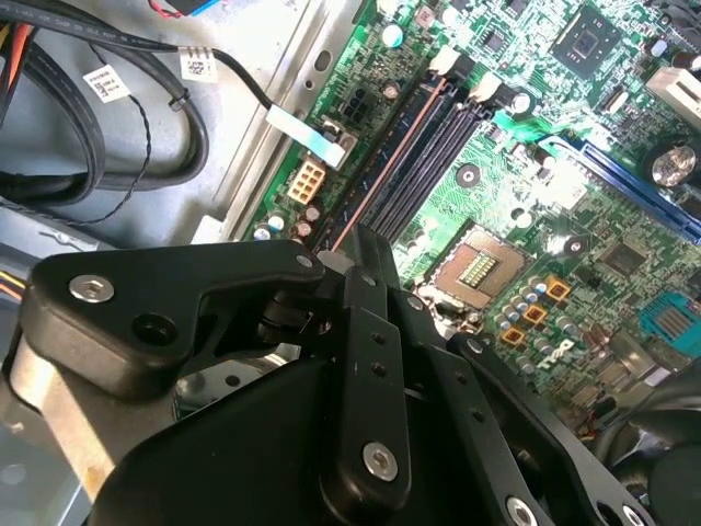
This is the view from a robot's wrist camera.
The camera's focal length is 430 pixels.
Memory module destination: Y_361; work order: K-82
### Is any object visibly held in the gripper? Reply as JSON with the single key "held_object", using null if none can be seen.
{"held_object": null}

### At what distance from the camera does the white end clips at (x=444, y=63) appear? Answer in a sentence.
The depth of the white end clips at (x=444, y=63) is 16.8 cm.

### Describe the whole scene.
A black robotic gripper with metal screws reaches over a green circuit board mounted in a metal case. The board carries long slots, a square socket, chips and many small components. Thick black cables with white labels lie on the bare metal at the upper left.

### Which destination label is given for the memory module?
Y_361

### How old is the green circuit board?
The photo doesn't show how old the board is, so I can't tell.

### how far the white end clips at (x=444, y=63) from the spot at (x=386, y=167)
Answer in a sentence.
Between the white end clips at (x=444, y=63) and the spot at (x=386, y=167), the distance is 4.6 cm.

